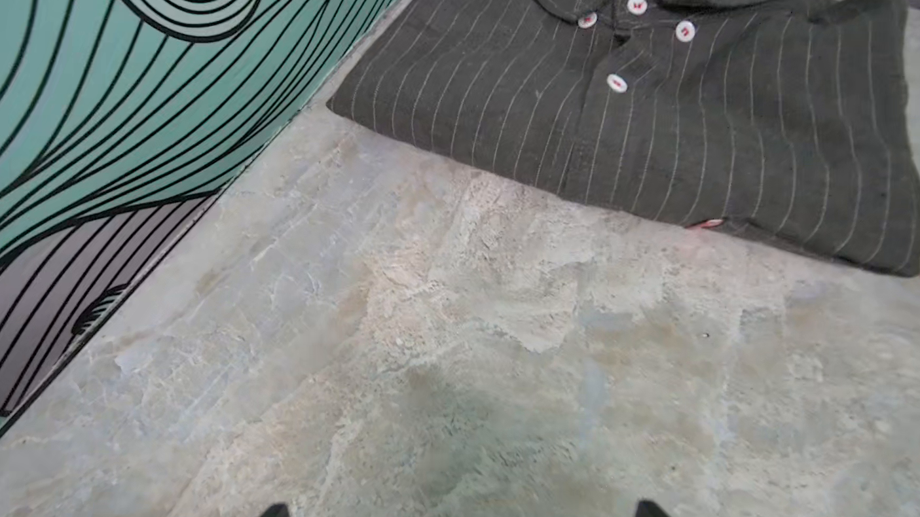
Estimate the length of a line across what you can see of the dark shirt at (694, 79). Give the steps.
Real size: about 25.9 cm
Endpoints: (403, 12), (906, 128)
Apparent size = sqrt((906 - 403)^2 + (128 - 12)^2) = 516 px
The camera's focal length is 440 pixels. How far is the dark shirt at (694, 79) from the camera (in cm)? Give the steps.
Distance from the camera = focal length * real size / apparent size = 440 * 25.9 / 516 = 22.1 cm
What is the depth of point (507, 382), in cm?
18.8
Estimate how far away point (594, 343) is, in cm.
19.6
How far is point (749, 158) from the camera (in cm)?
20.3
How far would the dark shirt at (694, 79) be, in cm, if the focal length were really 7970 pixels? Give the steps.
Distance from the camera = focal length * real size / apparent size = 7970 * 25.9 / 516 = 400.0 cm
